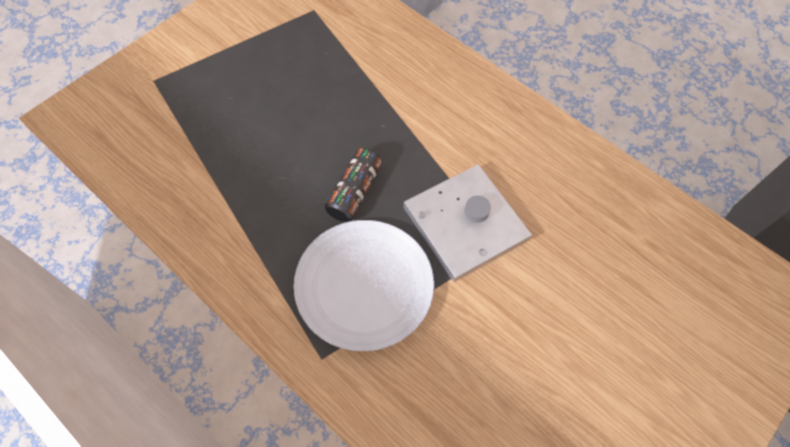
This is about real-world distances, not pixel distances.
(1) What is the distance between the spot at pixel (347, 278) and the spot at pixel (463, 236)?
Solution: 0.21m
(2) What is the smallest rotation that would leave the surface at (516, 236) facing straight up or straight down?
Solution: 1°
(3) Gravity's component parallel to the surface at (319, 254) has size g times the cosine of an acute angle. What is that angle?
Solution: 63°
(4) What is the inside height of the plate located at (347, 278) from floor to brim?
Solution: 0.02m
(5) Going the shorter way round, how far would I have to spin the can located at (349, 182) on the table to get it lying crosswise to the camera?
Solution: 66°
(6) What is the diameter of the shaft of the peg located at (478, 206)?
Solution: 0.04m
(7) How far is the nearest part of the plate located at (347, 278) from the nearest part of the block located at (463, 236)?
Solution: 0.02m
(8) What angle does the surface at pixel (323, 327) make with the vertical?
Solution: 62°
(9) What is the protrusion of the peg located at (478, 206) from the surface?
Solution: 0.02m
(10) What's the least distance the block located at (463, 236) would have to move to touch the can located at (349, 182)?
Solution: 0.07m
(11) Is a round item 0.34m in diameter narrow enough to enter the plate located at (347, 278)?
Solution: no
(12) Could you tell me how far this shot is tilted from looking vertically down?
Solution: 27°
